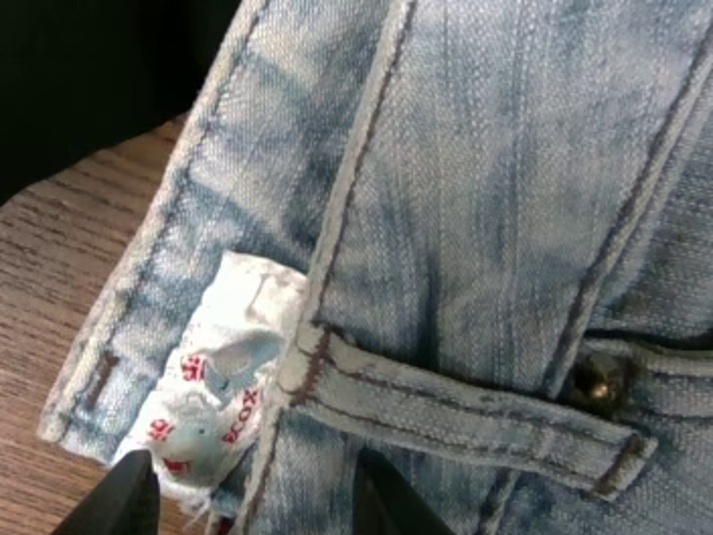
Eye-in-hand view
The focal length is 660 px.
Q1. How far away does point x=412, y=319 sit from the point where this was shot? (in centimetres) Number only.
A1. 9.3

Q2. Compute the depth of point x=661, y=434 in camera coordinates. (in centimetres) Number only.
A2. 11.4

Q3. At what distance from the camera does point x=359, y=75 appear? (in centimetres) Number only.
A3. 8.6

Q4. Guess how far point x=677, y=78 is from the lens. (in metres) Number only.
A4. 0.096

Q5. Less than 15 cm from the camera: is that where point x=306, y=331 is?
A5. Yes

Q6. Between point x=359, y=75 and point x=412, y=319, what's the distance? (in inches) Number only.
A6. 1.3

